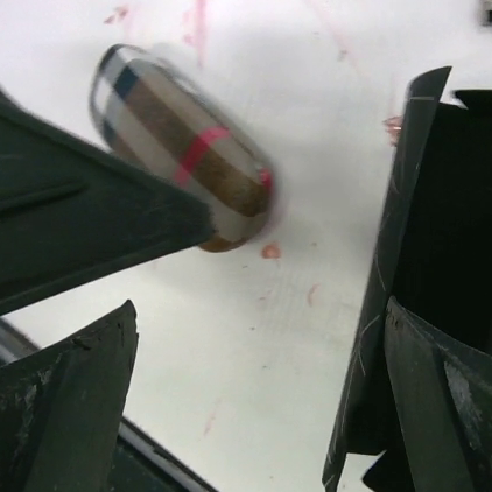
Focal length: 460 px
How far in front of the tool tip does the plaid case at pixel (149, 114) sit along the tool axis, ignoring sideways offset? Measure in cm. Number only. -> 14.1
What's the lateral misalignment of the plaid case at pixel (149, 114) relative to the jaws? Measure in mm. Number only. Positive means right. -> -64
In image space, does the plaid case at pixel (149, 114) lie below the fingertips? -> no
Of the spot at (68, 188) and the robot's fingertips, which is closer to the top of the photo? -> the spot at (68, 188)
